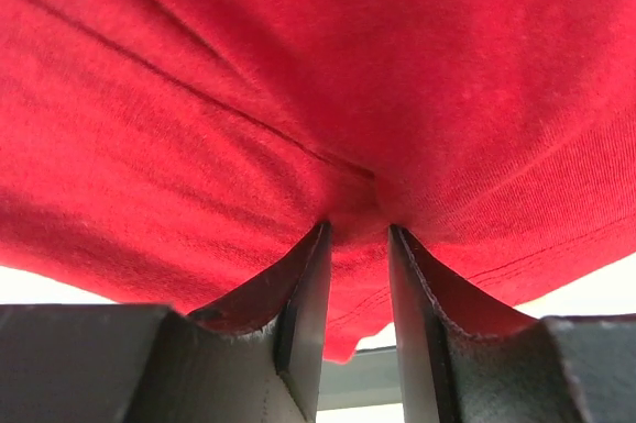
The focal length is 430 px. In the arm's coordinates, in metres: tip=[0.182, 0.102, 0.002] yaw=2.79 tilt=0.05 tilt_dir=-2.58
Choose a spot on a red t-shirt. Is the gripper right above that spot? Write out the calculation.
Red t-shirt: pixel (226, 78)
Spot straight below the gripper: (356, 231)
Error right in the image ≈ -0.033 m
Error up in the image ≈ 0.057 m
Image right, in the arm's axes = (cos(yaw), sin(yaw)) = (cos(2.79), sin(2.79)) = (-0.939, 0.344)
Image up, in the arm's axes = (-sin(yaw), cos(yaw)) = (-0.344, -0.939)
Move = error right · image right + error up · image up = -0.033 · (-0.939, 0.344) + 0.057 · (-0.344, -0.939) = (0.011, -0.065) m
Target = tip + move = (0.182, 0.102) + (0.011, -0.065) = (0.193, 0.037) m
Distance to move = √(0.011² + (-0.065)²) = 0.066 m
Lined up (within 0.02 m)? 0.066 ≥ 0.02, so no
